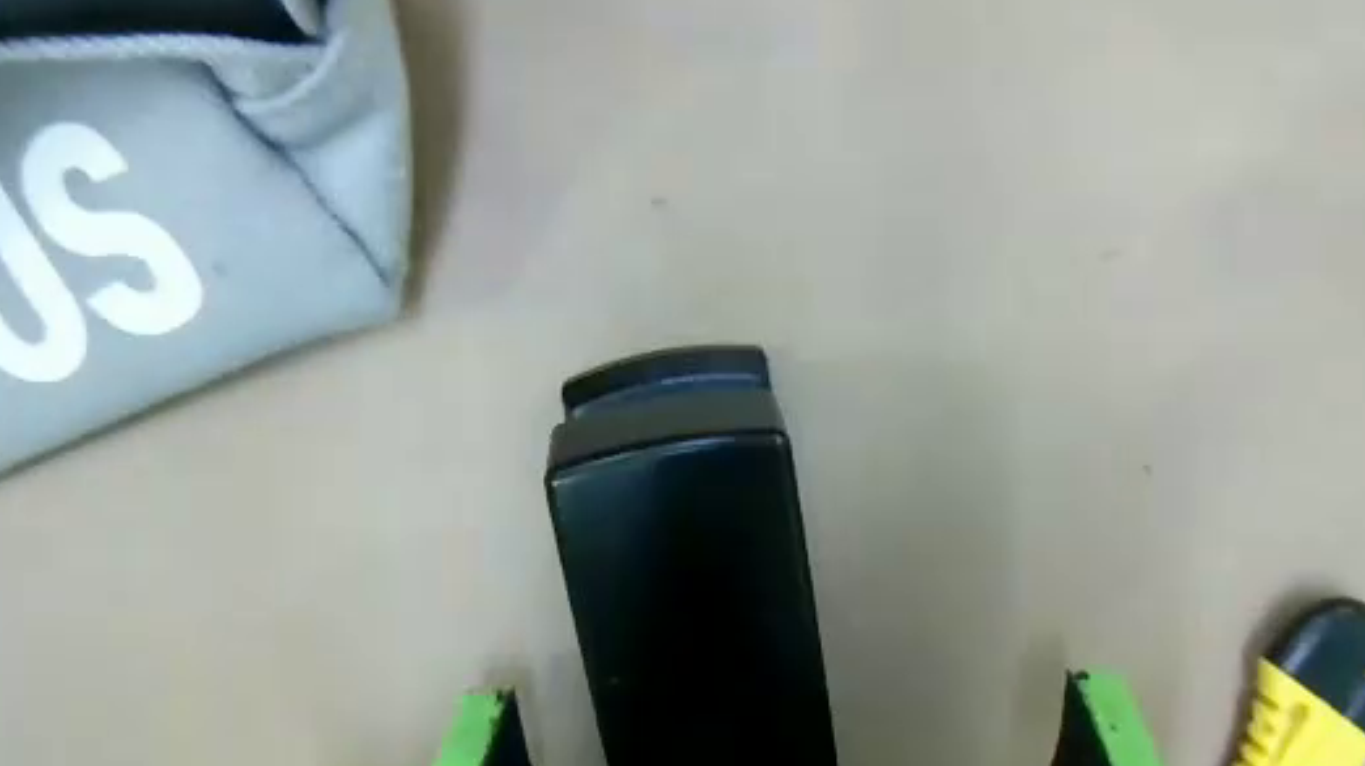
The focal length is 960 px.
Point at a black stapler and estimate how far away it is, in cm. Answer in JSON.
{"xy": [696, 678], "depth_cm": 11.2}
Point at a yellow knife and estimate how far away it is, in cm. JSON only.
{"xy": [1311, 722], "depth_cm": 15.1}
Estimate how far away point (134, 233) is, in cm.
11.0
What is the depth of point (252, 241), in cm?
11.6
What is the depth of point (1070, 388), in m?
0.155
